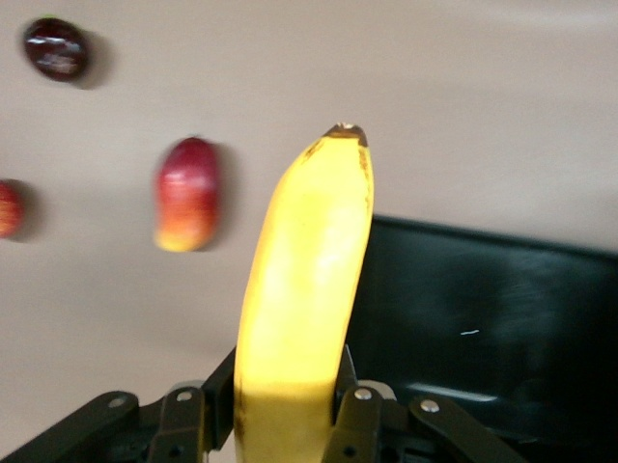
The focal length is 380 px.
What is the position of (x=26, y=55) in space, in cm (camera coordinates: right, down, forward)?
(-28.8, -18.2, 37.5)

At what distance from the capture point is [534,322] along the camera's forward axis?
1.342 ft

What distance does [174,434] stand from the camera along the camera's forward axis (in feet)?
0.30

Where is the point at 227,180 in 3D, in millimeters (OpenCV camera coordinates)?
(-94, -61, 416)

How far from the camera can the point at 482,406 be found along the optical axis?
423 millimetres

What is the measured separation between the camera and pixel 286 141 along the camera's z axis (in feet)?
1.34

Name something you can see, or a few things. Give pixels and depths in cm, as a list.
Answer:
- banana (304, 290): 12.1 cm

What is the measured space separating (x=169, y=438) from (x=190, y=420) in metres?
0.01

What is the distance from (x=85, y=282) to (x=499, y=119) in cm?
50.2

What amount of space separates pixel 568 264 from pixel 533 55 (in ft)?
0.73

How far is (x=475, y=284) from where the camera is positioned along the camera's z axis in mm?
409

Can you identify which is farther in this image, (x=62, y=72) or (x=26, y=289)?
(x=26, y=289)

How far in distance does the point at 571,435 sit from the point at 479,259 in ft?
0.75

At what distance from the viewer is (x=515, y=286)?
1.333 feet

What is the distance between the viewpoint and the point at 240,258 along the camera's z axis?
425 mm

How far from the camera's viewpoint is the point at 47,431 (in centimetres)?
9.7

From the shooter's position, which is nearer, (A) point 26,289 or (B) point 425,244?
(B) point 425,244

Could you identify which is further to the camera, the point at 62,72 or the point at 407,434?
the point at 62,72
